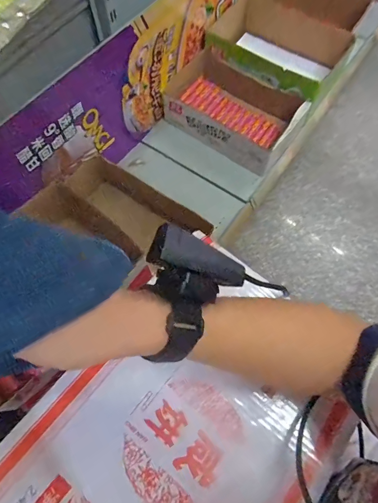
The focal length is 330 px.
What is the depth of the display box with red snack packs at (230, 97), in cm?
93.0
